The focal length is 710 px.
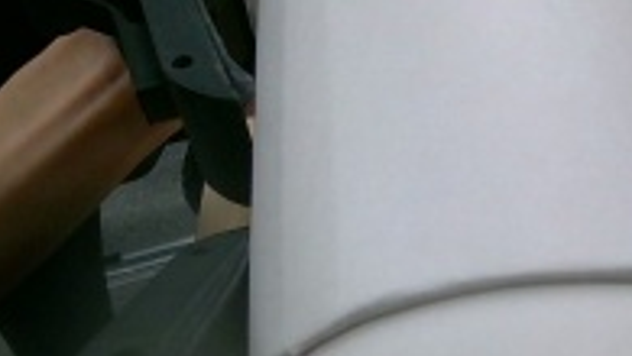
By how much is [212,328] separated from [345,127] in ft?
0.077

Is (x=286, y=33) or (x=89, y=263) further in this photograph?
(x=89, y=263)

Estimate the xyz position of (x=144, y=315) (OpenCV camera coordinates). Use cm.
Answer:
(-1.6, 1.4, 7.2)

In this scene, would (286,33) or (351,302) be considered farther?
(286,33)

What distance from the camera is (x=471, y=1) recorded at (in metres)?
0.064

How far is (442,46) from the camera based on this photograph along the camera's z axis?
6.3cm

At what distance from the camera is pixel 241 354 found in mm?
76

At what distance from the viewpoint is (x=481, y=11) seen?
63 mm

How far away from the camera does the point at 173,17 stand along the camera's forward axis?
11.1 centimetres

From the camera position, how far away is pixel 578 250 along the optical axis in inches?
1.95

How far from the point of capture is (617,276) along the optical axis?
0.049m

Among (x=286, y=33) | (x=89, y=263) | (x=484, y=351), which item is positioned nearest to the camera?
(x=484, y=351)

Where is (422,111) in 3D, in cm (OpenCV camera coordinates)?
(0.9, -0.6, 6.0)

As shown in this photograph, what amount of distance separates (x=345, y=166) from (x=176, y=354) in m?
0.022

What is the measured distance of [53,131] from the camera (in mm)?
279

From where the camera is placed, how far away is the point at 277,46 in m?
0.083

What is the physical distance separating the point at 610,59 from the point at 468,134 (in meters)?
0.015

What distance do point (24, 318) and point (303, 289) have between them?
44.3 centimetres

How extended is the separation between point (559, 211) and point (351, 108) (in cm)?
2.3

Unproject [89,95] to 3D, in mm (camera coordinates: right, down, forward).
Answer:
(-80, -29, 275)

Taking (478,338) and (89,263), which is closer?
(478,338)

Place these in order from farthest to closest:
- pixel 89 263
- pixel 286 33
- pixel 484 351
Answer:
pixel 89 263
pixel 286 33
pixel 484 351
